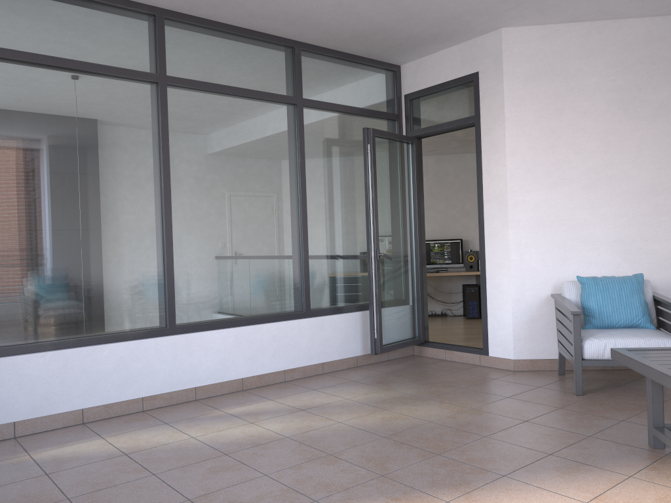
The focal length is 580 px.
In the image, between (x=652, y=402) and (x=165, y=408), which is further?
(x=165, y=408)

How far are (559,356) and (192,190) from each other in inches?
125

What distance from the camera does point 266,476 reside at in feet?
9.22

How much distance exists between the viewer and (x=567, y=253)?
4856 mm

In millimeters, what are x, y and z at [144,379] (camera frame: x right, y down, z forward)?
(-1342, 900, 4083)

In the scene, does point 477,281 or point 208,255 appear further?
point 477,281

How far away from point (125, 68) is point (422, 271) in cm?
329

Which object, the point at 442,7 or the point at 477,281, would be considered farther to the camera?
the point at 477,281

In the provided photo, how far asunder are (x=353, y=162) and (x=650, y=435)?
3.35 metres

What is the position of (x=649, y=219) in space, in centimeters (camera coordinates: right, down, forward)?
(259, -26, 479)

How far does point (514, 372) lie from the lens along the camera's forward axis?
485 centimetres

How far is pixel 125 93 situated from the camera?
4101 millimetres

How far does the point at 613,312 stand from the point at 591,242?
737 mm

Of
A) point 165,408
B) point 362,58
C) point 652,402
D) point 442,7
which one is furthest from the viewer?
point 362,58

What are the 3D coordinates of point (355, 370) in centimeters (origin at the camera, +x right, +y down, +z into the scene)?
(18, 106, 518)

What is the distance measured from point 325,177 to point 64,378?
2669 mm

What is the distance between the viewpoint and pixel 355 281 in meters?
5.42

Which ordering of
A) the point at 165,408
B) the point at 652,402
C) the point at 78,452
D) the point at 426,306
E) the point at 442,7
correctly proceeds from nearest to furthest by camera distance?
the point at 652,402
the point at 78,452
the point at 165,408
the point at 442,7
the point at 426,306

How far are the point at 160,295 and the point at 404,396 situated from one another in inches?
75.6

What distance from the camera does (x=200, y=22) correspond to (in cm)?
445

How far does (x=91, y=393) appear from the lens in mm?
3854

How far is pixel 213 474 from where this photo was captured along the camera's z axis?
2.86 meters

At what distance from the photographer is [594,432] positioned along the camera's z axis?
3.28 meters
